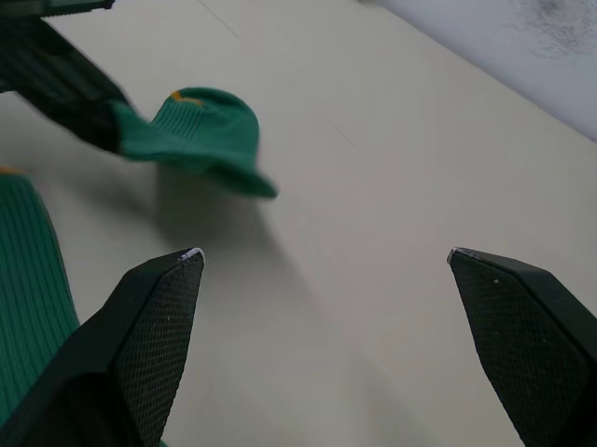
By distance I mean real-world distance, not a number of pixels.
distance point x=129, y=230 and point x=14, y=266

5.5 centimetres.

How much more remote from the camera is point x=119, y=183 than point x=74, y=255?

3.6 centimetres.

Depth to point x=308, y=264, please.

22.6 centimetres.

